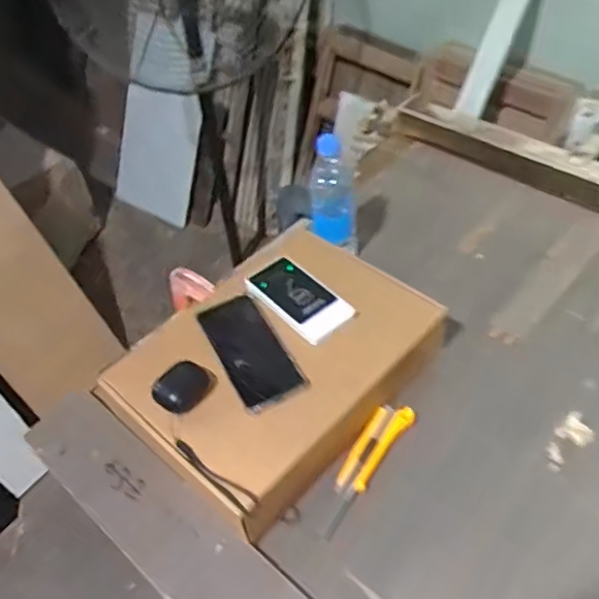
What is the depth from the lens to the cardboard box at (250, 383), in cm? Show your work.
Edges: (377, 267), (179, 475)
Actual span across the view ≈ 35.5 cm
Apparent span = √((377 - 179)² + (475 - 267)²) = 287 px
Focal length ≈ 620 px
Distance = focal length × actual span / apparent span = 620 × 35.5 / 287 = 76.7 cm
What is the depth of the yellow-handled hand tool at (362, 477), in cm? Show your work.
Edges: (414, 410), (324, 536)
Actual span across the view ≈ 17.8 cm
Apparent span = √((414 - 324)² + (536 - 410)²) = 155 px
Distance = focal length × actual span / apparent span = 620 × 17.8 / 155 = 71.2 cm
